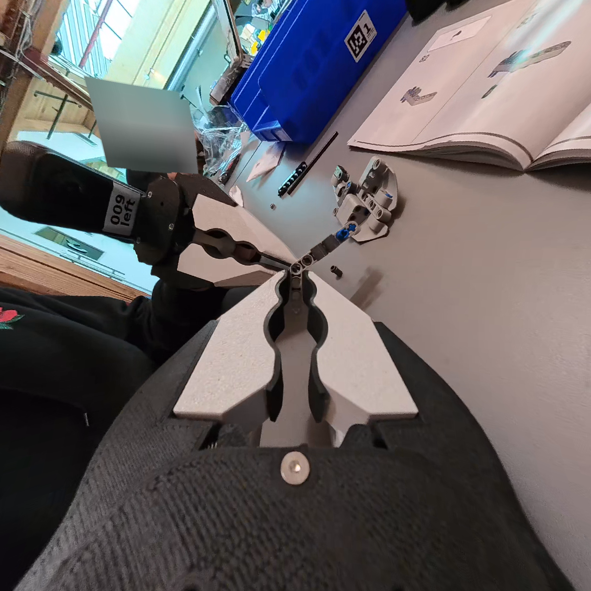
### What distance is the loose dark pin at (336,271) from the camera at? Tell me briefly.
About 18.9 centimeters.

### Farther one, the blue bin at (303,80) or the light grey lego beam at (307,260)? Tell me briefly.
The blue bin is the more distant one.

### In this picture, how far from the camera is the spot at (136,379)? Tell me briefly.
27.8 centimeters, roughly.

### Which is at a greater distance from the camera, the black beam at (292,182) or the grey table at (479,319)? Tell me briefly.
It's the black beam.

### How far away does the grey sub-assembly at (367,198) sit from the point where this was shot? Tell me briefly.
It's roughly 19.1 centimeters from the lens.

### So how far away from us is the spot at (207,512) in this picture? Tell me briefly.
Estimated at 4.4 centimeters.

